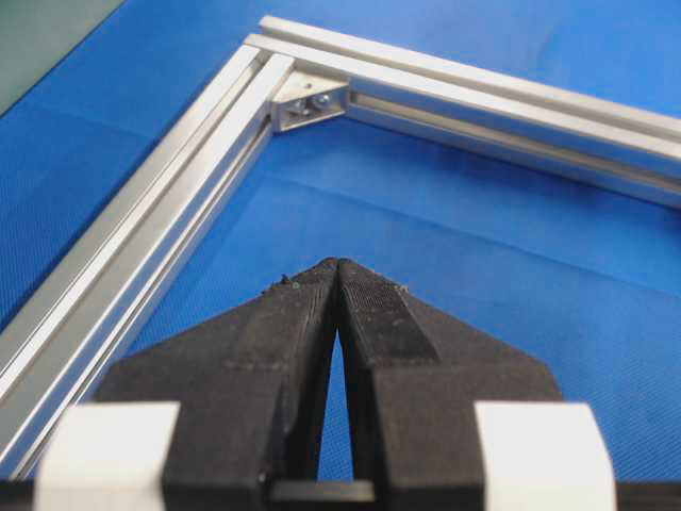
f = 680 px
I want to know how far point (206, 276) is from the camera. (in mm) 270 mm
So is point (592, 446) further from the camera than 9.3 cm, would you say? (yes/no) No
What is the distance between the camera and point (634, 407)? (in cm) 23.6 cm
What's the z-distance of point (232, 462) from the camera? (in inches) 2.4 in
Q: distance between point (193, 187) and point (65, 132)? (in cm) 9.4 cm
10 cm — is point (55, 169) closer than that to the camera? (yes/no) No
